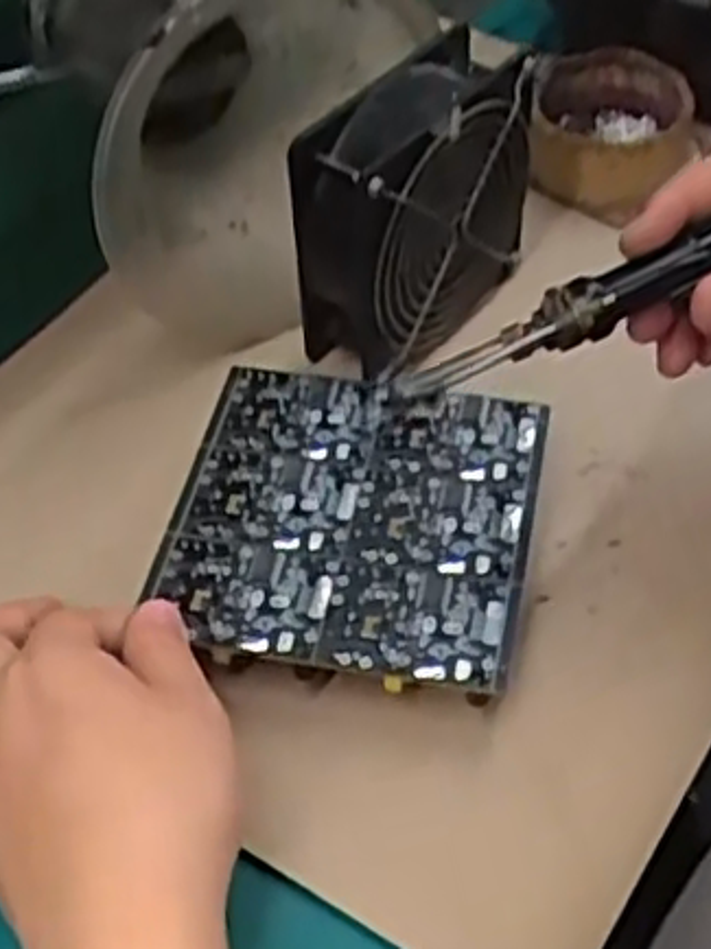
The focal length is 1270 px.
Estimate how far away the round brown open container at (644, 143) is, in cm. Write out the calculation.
Endpoints: (614, 46), (614, 226)
Physical size ≈ 9.4 cm
Size in the image = 226 - 46 = 180 px
Depth = focal length × physical size / size in the image = 1270 × 9.4 / 180 = 66.3 cm
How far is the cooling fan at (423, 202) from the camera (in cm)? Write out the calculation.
Endpoints: (409, 55), (407, 367)
Physical size ≈ 13.7 cm
Size in the image = √((409 - 407)² + (367 - 55)²) = 312 px
Depth = focal length × physical size / size in the image = 1270 × 13.7 / 312 = 55.8 cm
